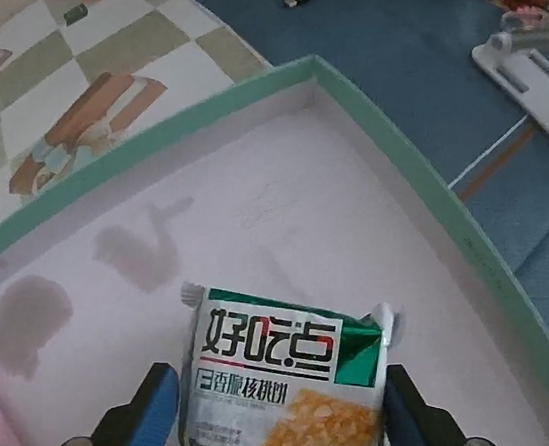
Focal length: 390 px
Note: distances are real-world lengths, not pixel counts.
direct distance point (358, 155)–point (470, 414): 11.8 cm.
direct distance point (374, 144)–point (68, 299): 14.8 cm.
direct distance point (446, 257)–point (376, 214): 3.4 cm.
